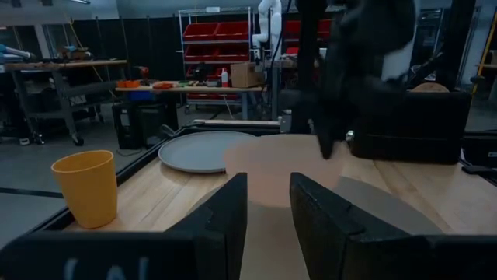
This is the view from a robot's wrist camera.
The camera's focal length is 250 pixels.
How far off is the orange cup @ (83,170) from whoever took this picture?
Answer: around 34 cm
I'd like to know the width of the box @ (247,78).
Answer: around 37 cm
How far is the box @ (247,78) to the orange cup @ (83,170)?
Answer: around 262 cm
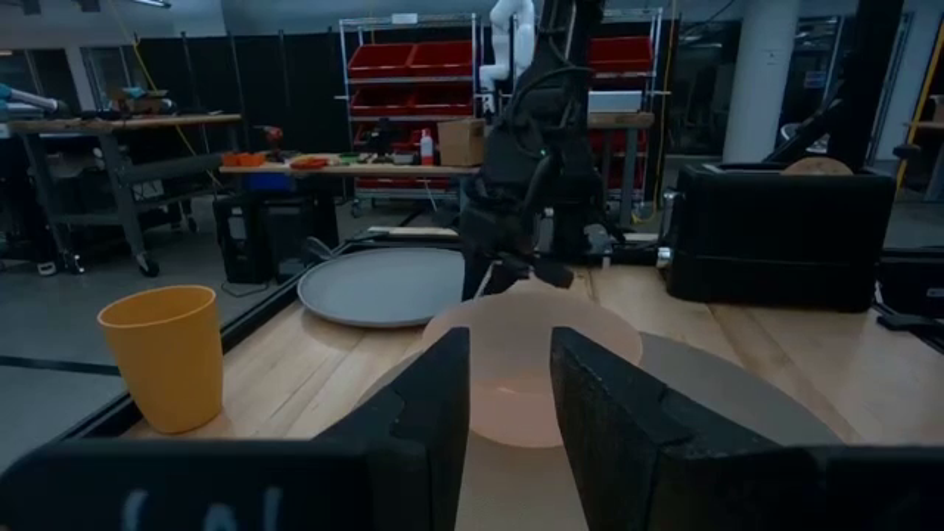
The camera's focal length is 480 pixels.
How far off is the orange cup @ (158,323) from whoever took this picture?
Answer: around 34 cm
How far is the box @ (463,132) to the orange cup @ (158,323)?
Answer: around 264 cm
